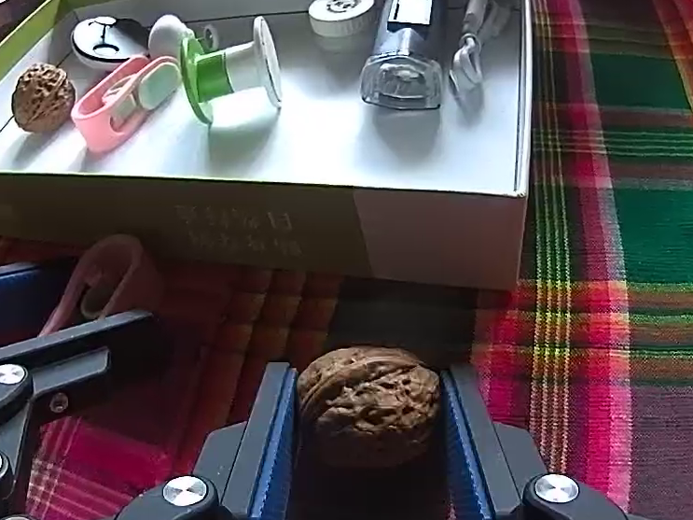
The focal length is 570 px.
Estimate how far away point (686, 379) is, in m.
0.120
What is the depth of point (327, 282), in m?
0.155
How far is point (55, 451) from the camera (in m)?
0.133
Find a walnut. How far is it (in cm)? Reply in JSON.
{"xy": [368, 403], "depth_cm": 10.5}
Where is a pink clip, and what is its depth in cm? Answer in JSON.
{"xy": [110, 113], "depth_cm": 20.1}
